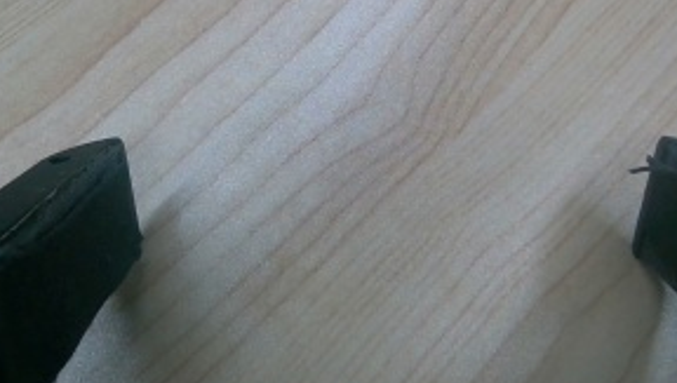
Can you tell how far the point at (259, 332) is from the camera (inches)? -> Approximately 3.6 inches.
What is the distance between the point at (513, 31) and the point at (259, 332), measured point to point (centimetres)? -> I get 8.4 centimetres.
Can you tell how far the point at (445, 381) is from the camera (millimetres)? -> That's 89 millimetres.
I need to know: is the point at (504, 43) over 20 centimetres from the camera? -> No.
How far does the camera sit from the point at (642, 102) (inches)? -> The depth is 4.2 inches.
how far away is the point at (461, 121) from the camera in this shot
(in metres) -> It's 0.105 metres away.
